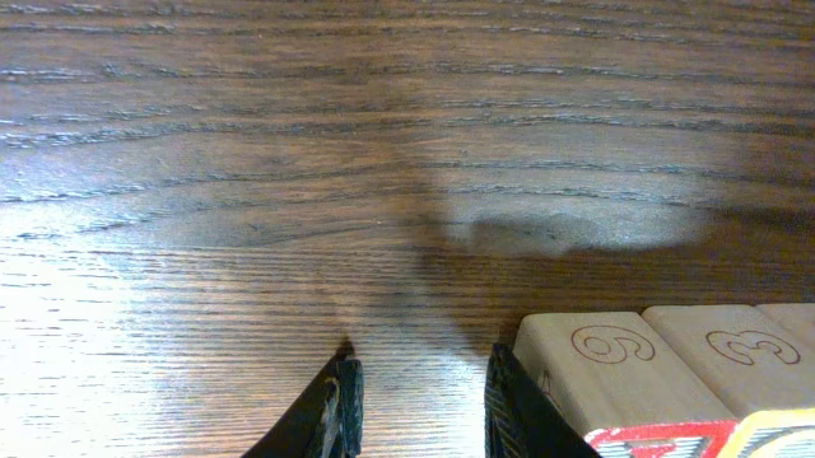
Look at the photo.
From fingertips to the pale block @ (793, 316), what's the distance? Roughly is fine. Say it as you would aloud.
Four inches.

